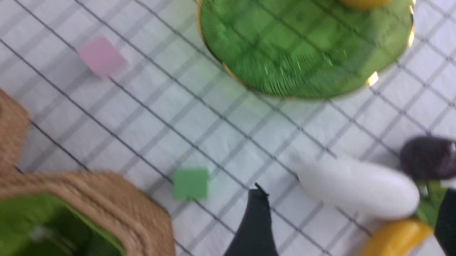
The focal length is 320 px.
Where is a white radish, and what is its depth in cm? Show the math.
Location: (355, 185)
Edge pixels: (352, 210), (364, 162)
Apparent size = √((364 − 352)² + (210 − 162)²) = 49 px
Real size ≈ 4.8 cm
Depth = focal length × real size / apparent size = 320 × 4.8 / 49 = 31.3 cm
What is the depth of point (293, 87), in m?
0.341
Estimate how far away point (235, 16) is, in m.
0.363
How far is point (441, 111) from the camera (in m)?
0.364
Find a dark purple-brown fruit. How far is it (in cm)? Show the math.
Location: (428, 151)
Edge pixels: (428, 136), (428, 179)
Apparent size = 179 − 136 = 43 px
Real size ≈ 4.2 cm
Depth = focal length × real size / apparent size = 320 × 4.2 / 43 = 31.3 cm
